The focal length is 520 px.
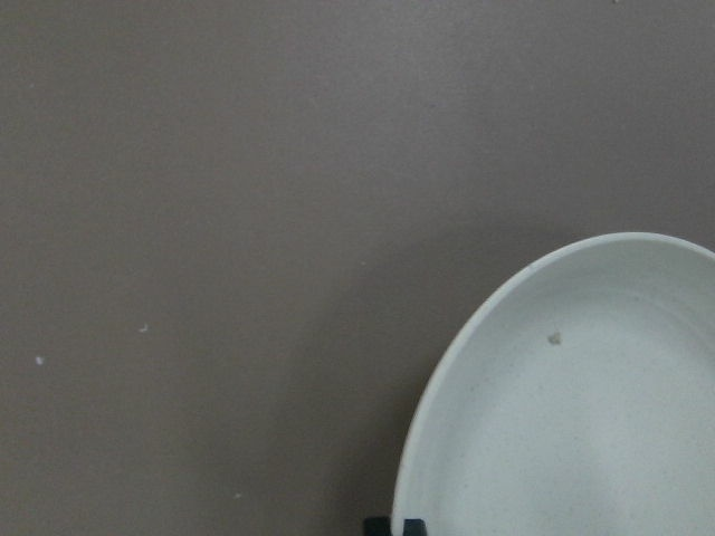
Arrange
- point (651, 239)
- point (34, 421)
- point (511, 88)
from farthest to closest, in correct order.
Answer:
point (511, 88)
point (651, 239)
point (34, 421)

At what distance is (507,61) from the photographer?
0.235 meters

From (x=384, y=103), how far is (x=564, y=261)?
96 mm

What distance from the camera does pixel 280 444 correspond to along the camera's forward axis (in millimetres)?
179

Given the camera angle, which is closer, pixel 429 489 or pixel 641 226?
pixel 429 489

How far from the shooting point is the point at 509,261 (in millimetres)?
218

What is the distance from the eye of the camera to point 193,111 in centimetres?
19.0

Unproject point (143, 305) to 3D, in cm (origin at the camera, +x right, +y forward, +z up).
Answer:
(-7.2, 17.4, -1.2)

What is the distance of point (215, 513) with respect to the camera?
16.9 centimetres

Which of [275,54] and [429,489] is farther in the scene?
[275,54]

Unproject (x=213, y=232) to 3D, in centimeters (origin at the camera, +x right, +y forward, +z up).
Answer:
(-5.1, 18.5, 1.4)

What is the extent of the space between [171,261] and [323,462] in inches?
3.45

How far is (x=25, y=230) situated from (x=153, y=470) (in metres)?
0.088

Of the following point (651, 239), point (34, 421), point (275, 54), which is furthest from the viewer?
point (275, 54)

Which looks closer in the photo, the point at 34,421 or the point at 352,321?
the point at 34,421

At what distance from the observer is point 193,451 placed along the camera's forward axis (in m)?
0.171

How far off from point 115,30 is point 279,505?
0.178 m

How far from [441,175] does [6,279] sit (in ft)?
0.527

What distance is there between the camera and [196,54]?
0.638 feet

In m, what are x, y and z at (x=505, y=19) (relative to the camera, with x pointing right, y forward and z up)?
(0.068, 0.239, 0.116)

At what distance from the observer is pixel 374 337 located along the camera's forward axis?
0.195 meters

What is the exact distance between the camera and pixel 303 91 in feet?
0.670

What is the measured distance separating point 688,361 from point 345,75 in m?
0.180
